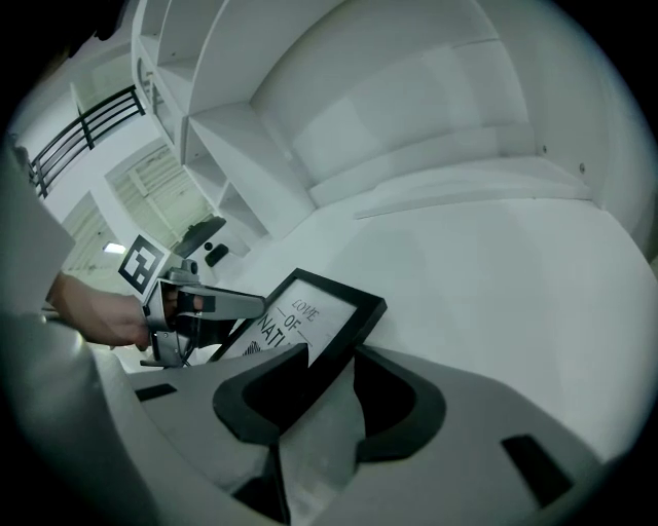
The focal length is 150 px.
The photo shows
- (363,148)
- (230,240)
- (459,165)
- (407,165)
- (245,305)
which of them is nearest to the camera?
(245,305)

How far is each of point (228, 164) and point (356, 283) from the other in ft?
1.640

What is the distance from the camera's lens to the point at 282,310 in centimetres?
17.4

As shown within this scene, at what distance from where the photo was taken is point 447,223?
16.7 centimetres

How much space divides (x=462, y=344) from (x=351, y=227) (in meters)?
0.259

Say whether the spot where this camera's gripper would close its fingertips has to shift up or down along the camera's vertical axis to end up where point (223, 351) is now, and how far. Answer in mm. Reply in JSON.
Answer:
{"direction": "down", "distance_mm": 58}

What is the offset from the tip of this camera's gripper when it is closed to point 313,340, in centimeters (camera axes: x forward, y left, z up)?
(2.7, 0.8, -1.3)

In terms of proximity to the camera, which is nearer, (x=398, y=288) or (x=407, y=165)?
(x=398, y=288)

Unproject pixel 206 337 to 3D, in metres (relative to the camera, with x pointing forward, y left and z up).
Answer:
(0.172, 0.171, -0.097)

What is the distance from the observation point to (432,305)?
113mm

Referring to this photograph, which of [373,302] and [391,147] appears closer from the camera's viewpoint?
[373,302]

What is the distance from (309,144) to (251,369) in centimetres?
60.9

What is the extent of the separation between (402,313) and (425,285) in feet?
0.117

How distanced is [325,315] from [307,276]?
6.7cm

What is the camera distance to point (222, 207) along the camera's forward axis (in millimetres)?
585

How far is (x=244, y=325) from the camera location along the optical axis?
0.199 meters

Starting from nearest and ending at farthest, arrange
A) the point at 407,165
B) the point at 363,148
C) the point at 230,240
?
the point at 407,165, the point at 363,148, the point at 230,240

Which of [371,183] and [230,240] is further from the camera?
[230,240]

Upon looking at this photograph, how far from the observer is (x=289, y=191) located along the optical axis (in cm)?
51.9

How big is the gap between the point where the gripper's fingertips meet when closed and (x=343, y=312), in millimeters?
41

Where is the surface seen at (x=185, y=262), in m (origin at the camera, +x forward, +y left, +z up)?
(0.172, 0.201, 0.008)

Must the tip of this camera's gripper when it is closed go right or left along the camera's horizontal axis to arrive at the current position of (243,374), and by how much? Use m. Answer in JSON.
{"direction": "left", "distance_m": 0.033}

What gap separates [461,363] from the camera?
7.3cm

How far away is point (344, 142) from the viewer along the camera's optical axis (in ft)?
1.281

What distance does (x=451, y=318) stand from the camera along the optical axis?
96mm

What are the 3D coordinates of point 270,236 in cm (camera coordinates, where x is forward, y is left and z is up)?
(66.3, 26.0, 13.9)

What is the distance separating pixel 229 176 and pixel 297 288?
433mm
